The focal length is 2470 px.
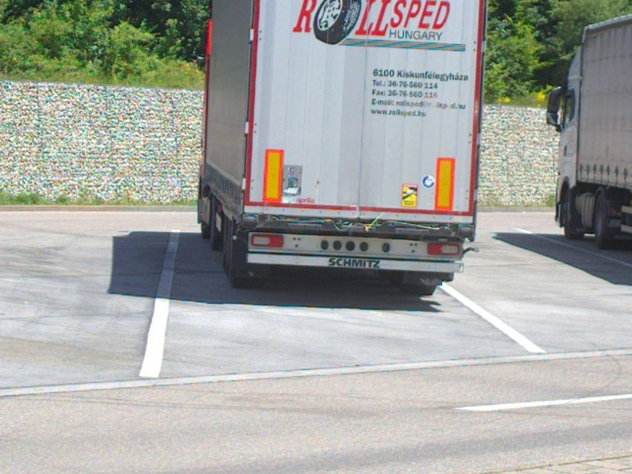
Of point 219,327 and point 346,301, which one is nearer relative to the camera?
point 219,327

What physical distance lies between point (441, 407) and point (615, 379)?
307 cm

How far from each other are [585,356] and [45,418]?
7912 mm

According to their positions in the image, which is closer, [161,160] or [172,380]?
[172,380]

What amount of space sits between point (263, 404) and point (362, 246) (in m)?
10.3

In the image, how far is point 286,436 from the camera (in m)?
14.7

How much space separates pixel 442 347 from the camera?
22.8 m

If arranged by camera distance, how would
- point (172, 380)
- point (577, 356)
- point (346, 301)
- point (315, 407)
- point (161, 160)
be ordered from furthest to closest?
point (161, 160) → point (346, 301) → point (577, 356) → point (172, 380) → point (315, 407)

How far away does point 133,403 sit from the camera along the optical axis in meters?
16.8

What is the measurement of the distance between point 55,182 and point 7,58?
168 inches

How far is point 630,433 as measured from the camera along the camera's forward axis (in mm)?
14942

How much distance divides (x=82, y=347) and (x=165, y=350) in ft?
2.33

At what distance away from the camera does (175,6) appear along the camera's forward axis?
5981 centimetres

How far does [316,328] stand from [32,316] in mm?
2747

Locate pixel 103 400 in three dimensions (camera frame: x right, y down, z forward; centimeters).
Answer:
(-146, 112, 1702)

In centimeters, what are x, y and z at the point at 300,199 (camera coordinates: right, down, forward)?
(-18, -41, 2673)

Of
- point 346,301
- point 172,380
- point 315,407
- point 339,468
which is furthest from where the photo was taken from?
point 346,301

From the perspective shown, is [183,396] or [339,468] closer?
[339,468]

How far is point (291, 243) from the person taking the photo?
88.4 ft

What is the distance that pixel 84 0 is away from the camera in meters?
57.2

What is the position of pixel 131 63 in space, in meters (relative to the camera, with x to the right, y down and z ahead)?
(-4.34, -4.06, 58.13)

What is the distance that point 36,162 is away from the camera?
52331 millimetres

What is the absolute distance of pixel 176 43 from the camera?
195 ft
